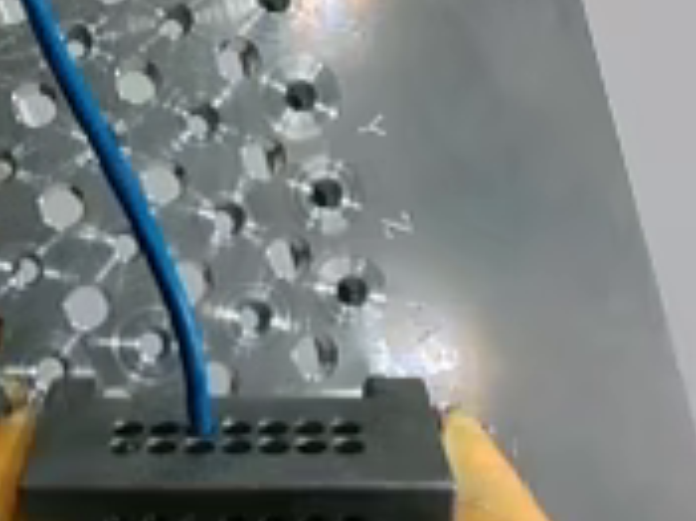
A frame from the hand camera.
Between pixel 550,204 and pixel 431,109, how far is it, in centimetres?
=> I'd say 3.1 cm.
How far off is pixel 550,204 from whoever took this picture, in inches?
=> I'd say 9.7 in.
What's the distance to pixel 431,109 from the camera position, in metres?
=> Roughly 0.242 m.
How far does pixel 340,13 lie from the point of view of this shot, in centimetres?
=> It's roughly 23.9 cm from the lens.
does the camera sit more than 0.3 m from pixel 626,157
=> no
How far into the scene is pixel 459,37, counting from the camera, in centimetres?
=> Close to 24.5 cm.
